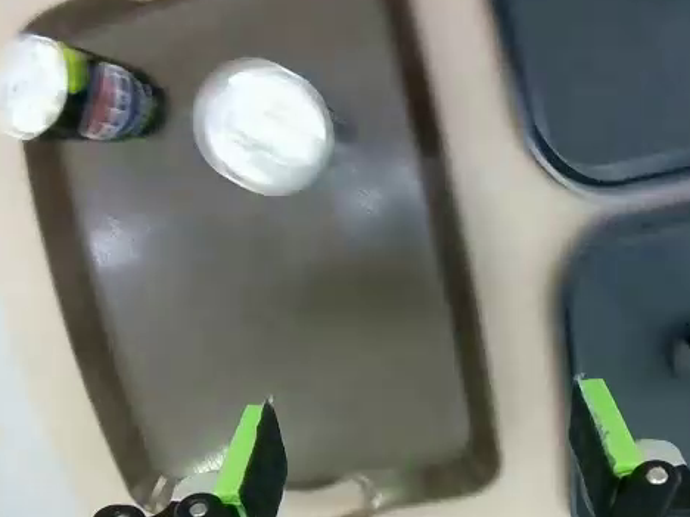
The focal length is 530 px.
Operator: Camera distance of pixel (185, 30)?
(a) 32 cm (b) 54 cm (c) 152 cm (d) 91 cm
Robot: (a) 32 cm
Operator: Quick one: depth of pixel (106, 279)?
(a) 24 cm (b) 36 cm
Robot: (b) 36 cm
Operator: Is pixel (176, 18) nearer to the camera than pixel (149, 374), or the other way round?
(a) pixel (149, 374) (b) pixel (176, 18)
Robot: (b) pixel (176, 18)
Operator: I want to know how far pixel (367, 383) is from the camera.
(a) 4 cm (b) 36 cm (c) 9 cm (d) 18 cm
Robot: (b) 36 cm
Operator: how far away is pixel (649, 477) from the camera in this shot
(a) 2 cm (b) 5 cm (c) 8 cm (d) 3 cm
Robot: (c) 8 cm
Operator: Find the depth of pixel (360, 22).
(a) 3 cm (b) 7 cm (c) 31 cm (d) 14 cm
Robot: (c) 31 cm
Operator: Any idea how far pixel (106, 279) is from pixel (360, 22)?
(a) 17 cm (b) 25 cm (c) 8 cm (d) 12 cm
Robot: (b) 25 cm
